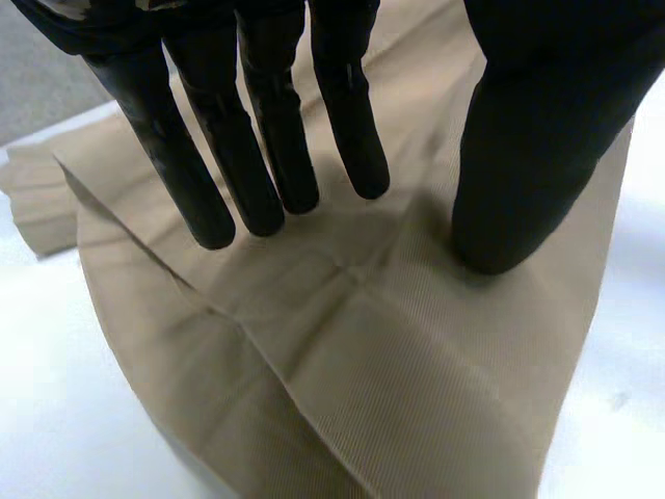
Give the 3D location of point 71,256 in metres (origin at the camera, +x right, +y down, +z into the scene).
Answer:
(-0.155, 0.002, 0.240)

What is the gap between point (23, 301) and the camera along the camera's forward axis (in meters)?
0.22

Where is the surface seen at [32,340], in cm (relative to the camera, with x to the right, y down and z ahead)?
(-14.3, 4.2, 19.2)

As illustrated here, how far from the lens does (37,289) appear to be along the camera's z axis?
22.3 centimetres

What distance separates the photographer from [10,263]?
251mm

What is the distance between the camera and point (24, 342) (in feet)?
0.63

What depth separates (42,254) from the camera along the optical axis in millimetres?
247

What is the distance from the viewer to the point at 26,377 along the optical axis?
0.17 metres

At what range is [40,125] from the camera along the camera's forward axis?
62.0 cm

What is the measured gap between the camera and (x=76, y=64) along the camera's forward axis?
0.62 meters

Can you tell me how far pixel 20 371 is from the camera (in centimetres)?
17.8
